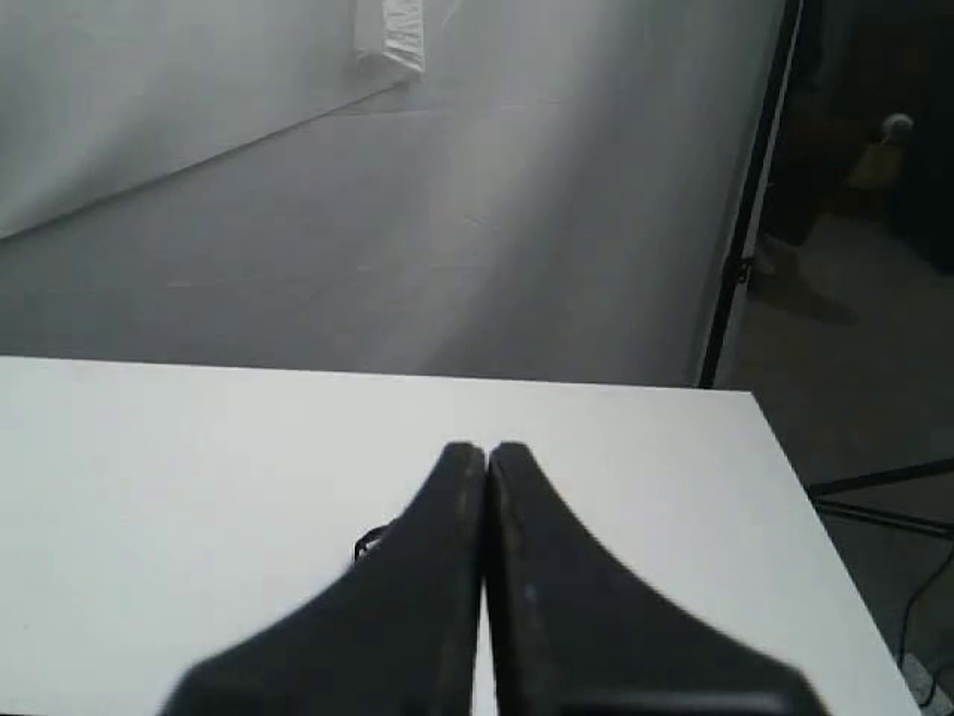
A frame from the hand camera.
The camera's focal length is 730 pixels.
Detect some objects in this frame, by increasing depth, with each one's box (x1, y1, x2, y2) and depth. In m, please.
gray plastic sheet: [0, 0, 784, 385], 1.103 m
black metal pole: [806, 458, 954, 498], 1.257 m
black metal pole: [814, 500, 954, 540], 1.327 m

